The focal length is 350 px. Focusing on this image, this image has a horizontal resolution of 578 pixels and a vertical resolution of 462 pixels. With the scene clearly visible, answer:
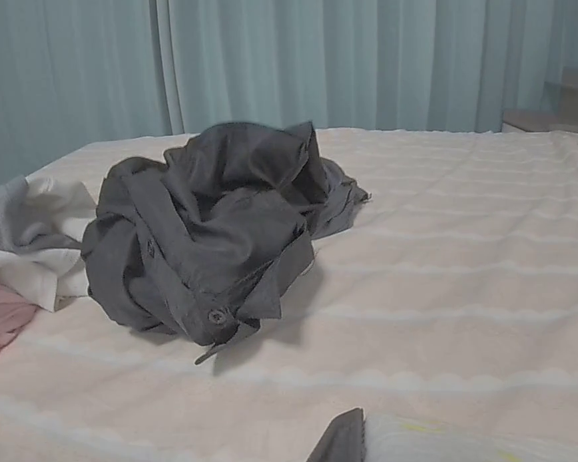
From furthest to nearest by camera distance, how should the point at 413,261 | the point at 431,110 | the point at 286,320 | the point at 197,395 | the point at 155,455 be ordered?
the point at 431,110 > the point at 413,261 > the point at 286,320 > the point at 197,395 > the point at 155,455

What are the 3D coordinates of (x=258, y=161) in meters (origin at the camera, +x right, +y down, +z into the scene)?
(-0.033, -0.071, 0.354)

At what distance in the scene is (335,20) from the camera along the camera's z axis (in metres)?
1.15

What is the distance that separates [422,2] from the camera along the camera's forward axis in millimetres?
1062

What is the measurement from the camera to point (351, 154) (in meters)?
0.77

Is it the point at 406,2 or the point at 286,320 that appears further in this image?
the point at 406,2

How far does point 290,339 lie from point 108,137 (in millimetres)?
1510

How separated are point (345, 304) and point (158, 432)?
0.19 meters

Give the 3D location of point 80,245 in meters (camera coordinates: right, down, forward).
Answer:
(-0.240, 0.015, 0.376)

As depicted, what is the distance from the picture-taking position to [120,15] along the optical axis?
1.21 m

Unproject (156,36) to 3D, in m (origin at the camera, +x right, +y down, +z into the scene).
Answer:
(-0.541, -0.749, 1.242)

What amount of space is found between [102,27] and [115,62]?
0.16m

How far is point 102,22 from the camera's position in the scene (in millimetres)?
1232

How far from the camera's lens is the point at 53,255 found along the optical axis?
1.131 feet

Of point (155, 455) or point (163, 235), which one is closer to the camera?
point (155, 455)

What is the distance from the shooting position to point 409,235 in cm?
41.1

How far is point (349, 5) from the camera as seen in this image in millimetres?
1113

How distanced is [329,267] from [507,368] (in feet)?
0.68

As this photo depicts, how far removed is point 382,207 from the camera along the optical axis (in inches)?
19.71

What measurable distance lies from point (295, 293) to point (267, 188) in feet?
0.38

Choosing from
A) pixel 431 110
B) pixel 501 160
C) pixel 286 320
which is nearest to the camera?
pixel 286 320

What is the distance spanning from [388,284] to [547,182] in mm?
472

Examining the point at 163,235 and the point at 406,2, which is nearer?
the point at 163,235
